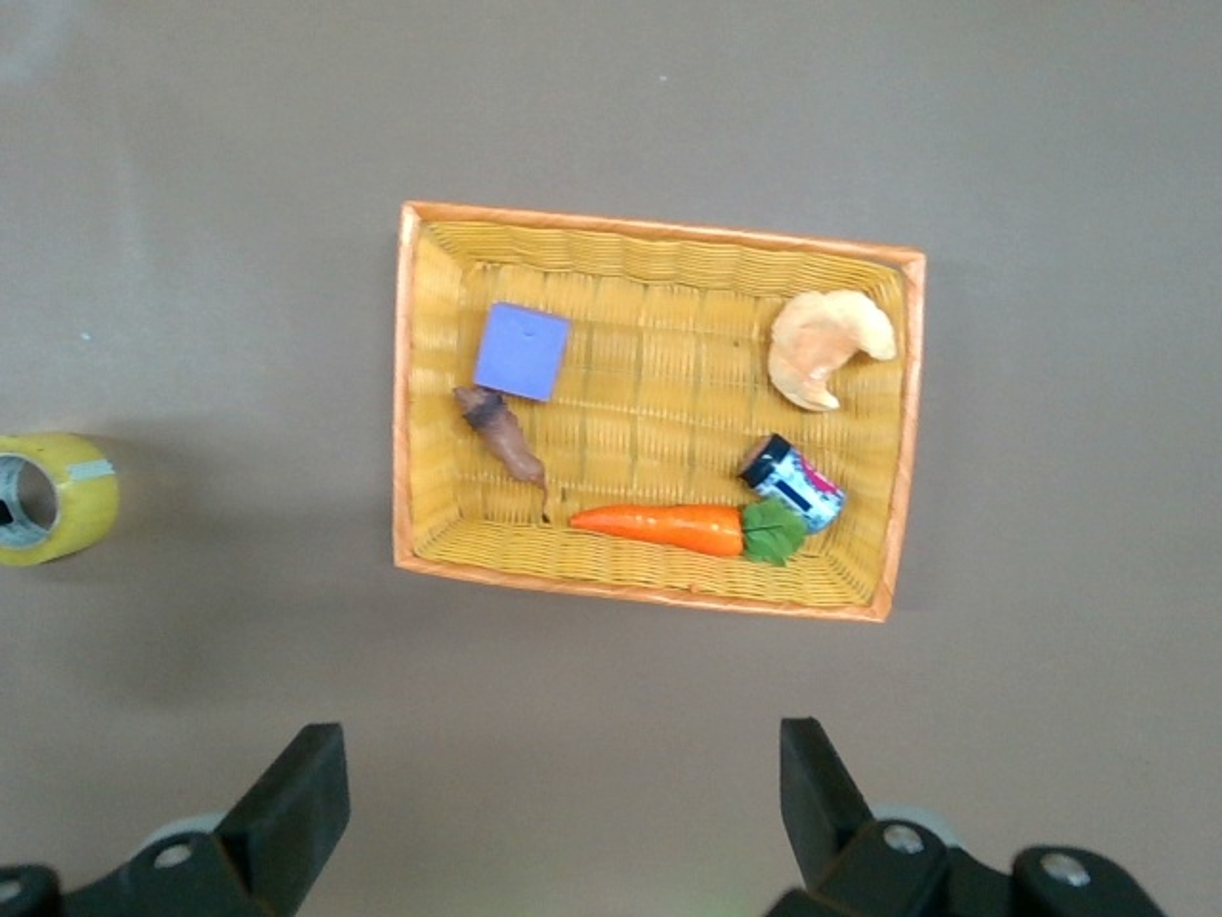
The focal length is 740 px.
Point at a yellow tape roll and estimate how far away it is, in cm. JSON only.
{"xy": [69, 459], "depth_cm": 61.3}
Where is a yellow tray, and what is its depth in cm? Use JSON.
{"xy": [663, 400], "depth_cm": 62.0}
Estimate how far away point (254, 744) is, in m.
0.675
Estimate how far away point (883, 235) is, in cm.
60.1
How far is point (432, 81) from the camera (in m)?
0.602
